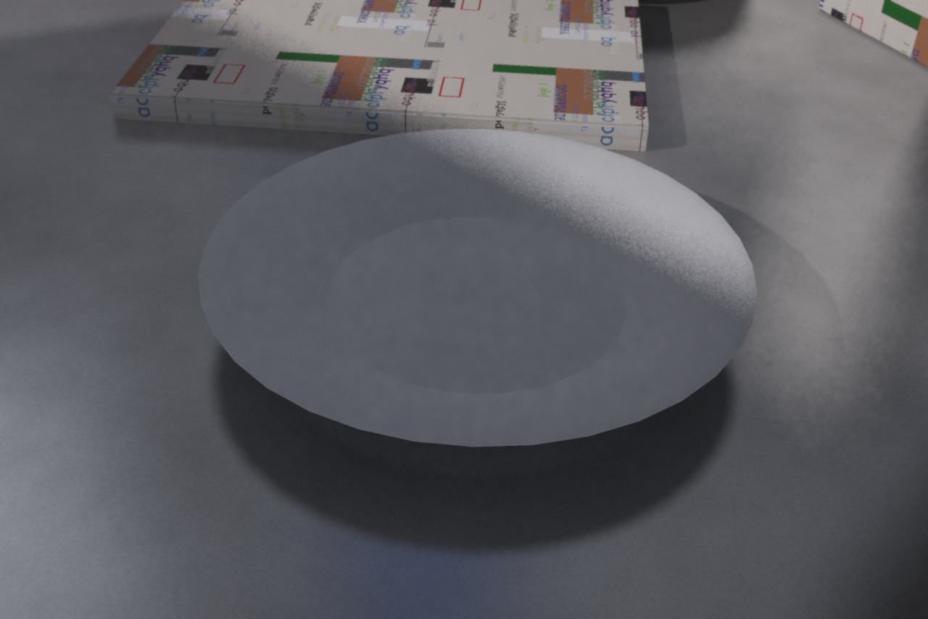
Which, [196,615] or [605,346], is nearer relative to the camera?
[196,615]

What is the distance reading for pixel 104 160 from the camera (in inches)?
14.63

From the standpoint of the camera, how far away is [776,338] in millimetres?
301

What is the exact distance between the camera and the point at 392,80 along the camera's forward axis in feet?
1.33

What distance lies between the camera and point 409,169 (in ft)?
1.13

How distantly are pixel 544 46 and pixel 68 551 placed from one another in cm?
27.2

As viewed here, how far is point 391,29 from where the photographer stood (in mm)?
441

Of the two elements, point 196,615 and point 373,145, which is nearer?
point 196,615

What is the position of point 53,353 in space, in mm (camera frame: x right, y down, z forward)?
(-107, 11, 290)

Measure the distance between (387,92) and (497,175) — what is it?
0.07 metres

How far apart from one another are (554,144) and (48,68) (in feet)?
0.68

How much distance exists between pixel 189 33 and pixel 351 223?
5.98 inches

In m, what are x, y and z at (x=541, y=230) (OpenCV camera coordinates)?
(0.023, -0.024, 0.335)

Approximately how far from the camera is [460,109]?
0.39m

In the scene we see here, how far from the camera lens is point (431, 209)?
0.34 metres

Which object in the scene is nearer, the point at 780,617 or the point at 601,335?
the point at 780,617

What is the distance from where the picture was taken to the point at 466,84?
0.40 meters
